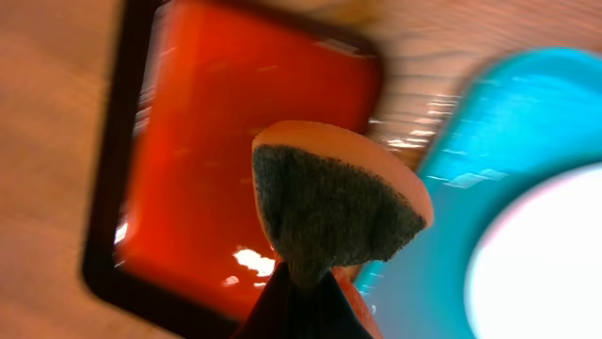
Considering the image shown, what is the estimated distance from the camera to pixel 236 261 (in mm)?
274

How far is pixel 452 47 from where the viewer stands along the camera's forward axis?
21.0cm

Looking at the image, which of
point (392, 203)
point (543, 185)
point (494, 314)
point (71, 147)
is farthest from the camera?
point (71, 147)

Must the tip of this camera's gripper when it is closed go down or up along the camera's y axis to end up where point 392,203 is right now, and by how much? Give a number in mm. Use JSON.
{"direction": "up", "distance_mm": 24}

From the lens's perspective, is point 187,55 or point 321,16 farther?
point 187,55

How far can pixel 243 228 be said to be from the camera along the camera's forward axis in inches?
10.45

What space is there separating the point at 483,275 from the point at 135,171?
0.995ft

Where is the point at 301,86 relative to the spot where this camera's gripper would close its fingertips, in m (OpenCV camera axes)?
(0.001, -0.097, 0.135)

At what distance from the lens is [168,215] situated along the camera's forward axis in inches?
10.86

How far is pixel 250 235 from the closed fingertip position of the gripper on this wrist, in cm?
17.7

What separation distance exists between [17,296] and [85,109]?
23.8cm

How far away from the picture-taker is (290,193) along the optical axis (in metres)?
0.083

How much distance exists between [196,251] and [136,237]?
6.1cm

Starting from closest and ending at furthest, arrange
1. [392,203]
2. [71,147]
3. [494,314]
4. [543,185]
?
[392,203], [543,185], [494,314], [71,147]

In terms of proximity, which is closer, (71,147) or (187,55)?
(187,55)

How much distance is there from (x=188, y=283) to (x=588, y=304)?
12.96 inches

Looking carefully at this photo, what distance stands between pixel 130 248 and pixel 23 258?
137 mm

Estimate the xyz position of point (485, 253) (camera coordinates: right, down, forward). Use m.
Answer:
(0.142, 0.064, 0.234)

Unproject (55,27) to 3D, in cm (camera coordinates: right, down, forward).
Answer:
(-20.9, -12.1, 25.6)

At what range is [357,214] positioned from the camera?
8.5 centimetres

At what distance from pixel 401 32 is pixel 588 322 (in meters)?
0.260

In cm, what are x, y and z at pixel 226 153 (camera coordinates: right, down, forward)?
(-6.3, -1.4, 25.3)

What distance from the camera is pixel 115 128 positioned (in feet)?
0.777

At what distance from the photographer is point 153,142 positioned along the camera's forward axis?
0.262m

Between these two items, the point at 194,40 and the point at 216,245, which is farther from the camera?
the point at 216,245

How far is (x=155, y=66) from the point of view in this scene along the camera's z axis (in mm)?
243

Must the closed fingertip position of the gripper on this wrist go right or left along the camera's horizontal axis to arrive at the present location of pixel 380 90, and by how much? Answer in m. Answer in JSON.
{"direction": "right", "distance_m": 0.058}
